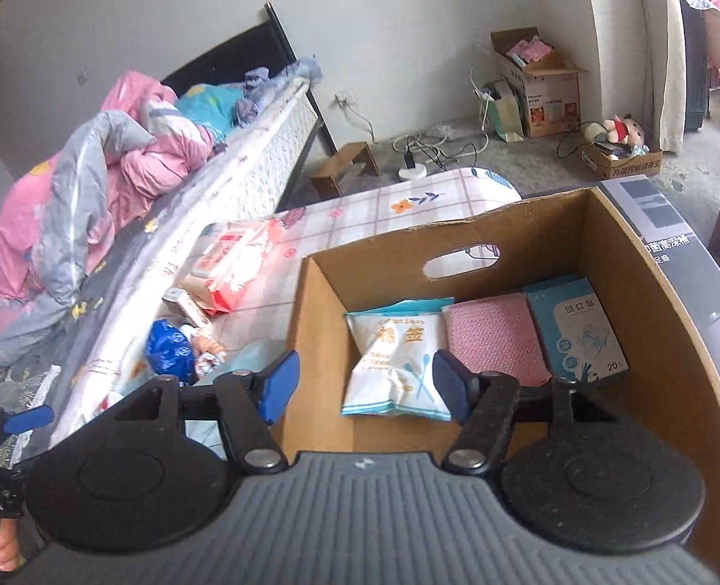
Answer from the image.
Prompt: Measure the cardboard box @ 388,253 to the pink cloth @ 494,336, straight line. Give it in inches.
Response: 5.1 in

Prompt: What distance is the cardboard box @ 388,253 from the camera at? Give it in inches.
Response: 12.9 in

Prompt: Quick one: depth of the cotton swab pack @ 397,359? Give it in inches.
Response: 12.9 in

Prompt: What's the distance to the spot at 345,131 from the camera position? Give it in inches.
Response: 73.3 in

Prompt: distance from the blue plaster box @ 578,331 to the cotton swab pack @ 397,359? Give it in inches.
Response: 7.0 in

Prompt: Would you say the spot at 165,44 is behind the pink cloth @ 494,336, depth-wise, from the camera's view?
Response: yep

